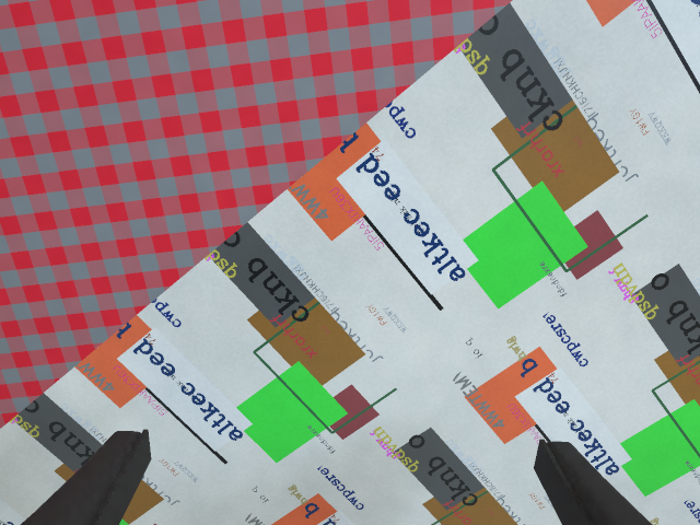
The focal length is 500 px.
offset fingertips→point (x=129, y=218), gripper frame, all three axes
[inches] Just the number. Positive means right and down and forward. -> -2.1, -1.7, 1.4
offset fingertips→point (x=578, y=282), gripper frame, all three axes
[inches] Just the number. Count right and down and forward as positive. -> 2.4, -1.0, 1.2
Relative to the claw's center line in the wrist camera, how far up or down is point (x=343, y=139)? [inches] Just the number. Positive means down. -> -2.4
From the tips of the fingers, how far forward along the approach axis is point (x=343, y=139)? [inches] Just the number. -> 1.3
